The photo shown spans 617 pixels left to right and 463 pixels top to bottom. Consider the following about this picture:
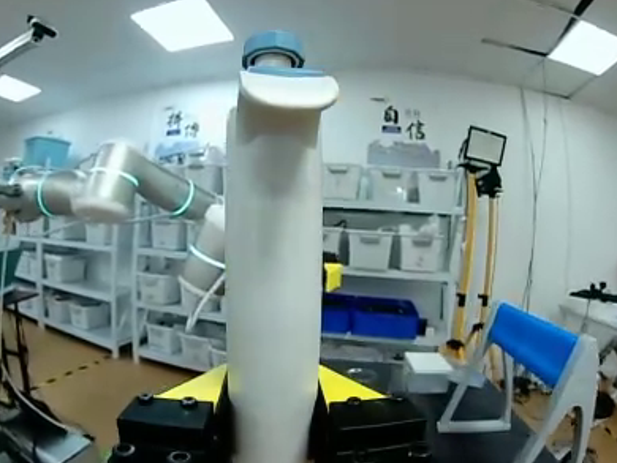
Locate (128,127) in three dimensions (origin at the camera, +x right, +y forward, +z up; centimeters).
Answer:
(-184.7, 301.5, 112.3)

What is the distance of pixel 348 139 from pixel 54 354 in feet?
10.141

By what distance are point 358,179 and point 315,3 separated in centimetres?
121.7

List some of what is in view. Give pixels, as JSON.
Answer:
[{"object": "pipette", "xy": [271, 305]}]

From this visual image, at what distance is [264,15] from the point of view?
1969mm

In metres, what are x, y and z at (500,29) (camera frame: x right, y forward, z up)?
(1.378, 1.728, 1.411)

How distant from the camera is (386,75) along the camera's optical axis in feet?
8.623

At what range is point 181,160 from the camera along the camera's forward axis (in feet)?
9.172

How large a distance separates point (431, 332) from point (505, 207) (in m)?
1.249

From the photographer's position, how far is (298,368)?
0.083m

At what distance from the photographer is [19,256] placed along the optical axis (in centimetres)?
124.9

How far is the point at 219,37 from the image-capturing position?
7.132 feet

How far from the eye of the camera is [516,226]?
2.396 metres

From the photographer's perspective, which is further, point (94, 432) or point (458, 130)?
point (458, 130)

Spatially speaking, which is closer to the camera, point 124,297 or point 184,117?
point 124,297

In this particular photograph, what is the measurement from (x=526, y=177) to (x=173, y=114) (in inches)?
129.17

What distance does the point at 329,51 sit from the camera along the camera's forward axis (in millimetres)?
2442

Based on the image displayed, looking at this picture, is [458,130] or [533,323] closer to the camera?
[533,323]
